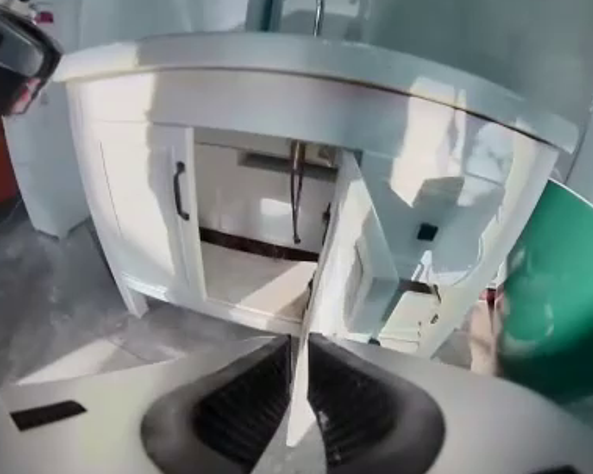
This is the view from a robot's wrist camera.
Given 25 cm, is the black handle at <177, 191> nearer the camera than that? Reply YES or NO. NO
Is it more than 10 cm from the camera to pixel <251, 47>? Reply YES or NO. YES
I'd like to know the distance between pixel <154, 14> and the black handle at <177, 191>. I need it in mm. About 789 mm, straight-line.
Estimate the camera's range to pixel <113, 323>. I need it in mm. Roughly 715 mm from the viewpoint.
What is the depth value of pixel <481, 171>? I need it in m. Depth: 0.300 m.
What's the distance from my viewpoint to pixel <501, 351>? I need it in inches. The depth is 27.0 in.
